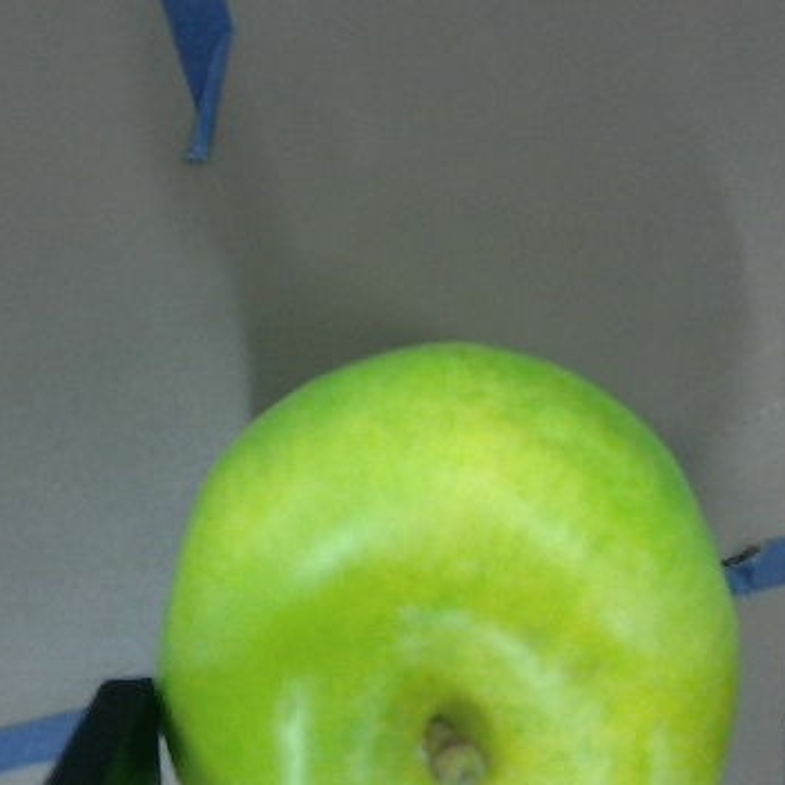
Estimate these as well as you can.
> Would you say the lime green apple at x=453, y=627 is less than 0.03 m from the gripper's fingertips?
nope
